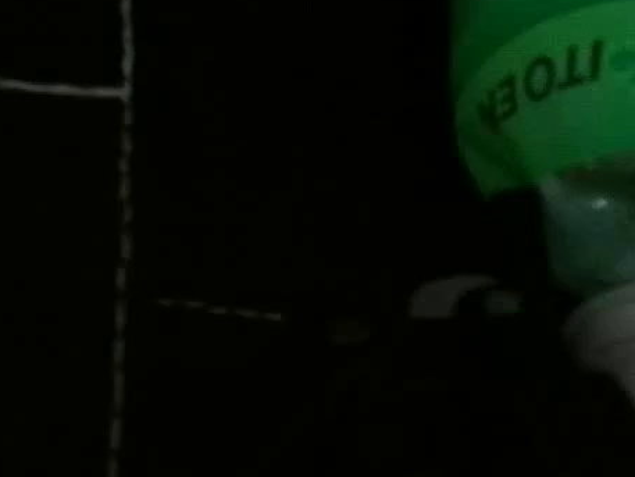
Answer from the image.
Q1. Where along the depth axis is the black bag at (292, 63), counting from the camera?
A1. ~19.3 cm

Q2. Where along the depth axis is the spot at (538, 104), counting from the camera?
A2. ~15.1 cm

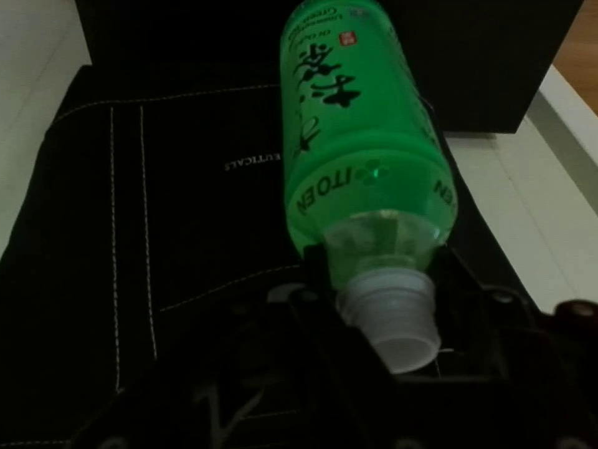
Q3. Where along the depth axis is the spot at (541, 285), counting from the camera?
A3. ~51.5 cm

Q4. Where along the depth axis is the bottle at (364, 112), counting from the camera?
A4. ~17.1 cm

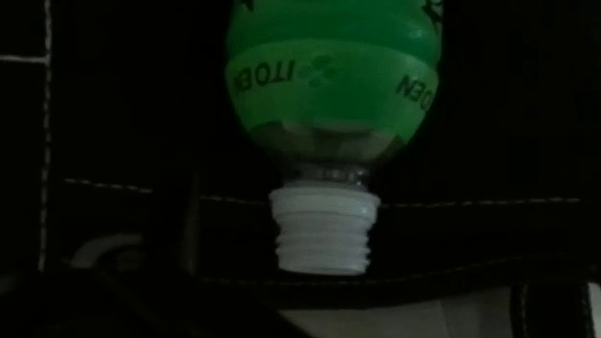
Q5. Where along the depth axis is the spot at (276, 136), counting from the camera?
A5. ~18.7 cm

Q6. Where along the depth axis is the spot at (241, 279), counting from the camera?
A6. ~23.7 cm

